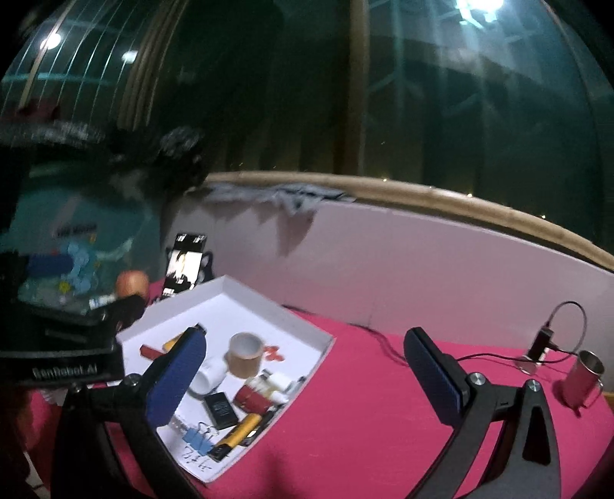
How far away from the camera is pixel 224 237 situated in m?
0.55

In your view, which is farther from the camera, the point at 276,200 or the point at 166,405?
the point at 276,200

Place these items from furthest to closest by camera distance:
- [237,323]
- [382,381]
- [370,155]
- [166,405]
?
[370,155], [237,323], [382,381], [166,405]

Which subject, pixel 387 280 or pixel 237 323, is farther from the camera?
pixel 387 280

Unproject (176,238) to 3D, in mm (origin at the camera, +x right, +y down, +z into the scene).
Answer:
(-282, -45, 462)

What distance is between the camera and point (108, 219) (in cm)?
38.2

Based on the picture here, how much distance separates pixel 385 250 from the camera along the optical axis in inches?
17.26

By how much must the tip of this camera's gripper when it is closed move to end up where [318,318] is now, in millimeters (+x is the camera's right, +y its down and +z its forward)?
(28, 93, 377)

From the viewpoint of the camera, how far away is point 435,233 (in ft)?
1.31

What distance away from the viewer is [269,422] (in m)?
0.22

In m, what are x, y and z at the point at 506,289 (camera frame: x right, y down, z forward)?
(0.431, 0.065, 0.365)

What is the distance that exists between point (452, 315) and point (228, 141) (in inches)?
31.29

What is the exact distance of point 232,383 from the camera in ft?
0.93

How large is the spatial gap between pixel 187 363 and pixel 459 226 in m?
0.47

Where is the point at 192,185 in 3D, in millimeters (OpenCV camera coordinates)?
(-289, -188, 537)

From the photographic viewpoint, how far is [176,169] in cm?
48.0

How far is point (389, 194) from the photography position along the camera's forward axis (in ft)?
1.45

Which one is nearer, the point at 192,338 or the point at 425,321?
the point at 192,338

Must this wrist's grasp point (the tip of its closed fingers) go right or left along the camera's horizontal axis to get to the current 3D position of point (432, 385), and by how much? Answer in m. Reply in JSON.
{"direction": "right", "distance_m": 0.051}

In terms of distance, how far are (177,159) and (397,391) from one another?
2.065 feet

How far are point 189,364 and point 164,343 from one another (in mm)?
274

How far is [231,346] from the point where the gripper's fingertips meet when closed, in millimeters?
205

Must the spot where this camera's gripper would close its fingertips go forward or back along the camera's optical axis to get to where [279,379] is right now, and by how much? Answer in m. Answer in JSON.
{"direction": "forward", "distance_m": 0.155}

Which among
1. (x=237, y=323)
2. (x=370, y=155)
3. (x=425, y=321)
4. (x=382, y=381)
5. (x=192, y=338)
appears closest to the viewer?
(x=192, y=338)

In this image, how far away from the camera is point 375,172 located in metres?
0.60

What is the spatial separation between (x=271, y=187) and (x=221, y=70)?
0.57 meters

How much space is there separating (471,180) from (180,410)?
2.649 feet
